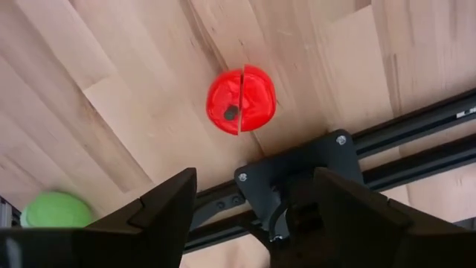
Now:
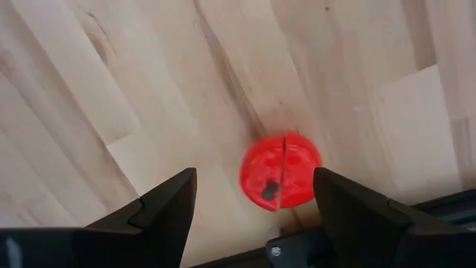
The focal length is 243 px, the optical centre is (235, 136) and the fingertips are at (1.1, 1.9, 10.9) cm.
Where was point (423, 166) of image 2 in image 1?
[363, 98]
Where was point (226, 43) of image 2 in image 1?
out of view
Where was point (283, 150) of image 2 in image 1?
[241, 78]
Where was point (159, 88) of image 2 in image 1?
[130, 31]
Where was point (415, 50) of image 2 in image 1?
out of view
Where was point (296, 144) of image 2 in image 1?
[252, 73]
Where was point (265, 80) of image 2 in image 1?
[226, 20]
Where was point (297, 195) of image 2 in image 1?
[255, 118]
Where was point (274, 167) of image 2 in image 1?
[234, 93]
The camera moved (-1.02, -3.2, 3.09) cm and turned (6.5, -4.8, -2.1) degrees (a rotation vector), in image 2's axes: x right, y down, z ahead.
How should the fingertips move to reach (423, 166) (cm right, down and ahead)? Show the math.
Match in image 1: (363, 98)
Lens distortion: small
Corrected for the turn = (363, 98) rotated by (-6.5, 4.8, 2.1) degrees = (390, 130)
Shift in y = 130 - 166 = -36 px
Pixels from centre = 130 - 136 = -6 px
Depth = (focal length * move down - pixels from centre * move ahead) / shift = (243 * (-3.2) - (-6) * 3.09) / (-36) = (-777.6 - (-18.54)) / (-36) = -759.06 / (-36) = 21.1 cm
Right of the camera: about 16.6 cm
Down from the camera: about 2.7 cm
Offset = (right, down, depth) - fingertips = (16.6, 2.7, 21.1) - (1.1, 1.9, 10.9) = (15.5, 0.8, 10.2) cm
Between the fingers? no
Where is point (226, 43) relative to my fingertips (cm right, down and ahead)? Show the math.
Match in image 1: out of view, so can't triangulate
Depth: about 18.7 cm
Right of the camera = (x - centre x) * depth / focal length = (226 - 235) * 18.7 / 243 = -0.7 cm
Down from the camera = (y - centre y) * depth / focal length = (43 - 136) * 18.7 / 243 = -7.2 cm
Offset = (right, down, depth) - fingertips = (-0.7, -7.2, 18.7) - (1.1, 1.9, 10.9) = (-1.8, -9.1, 7.8) cm
Between the fingers? no
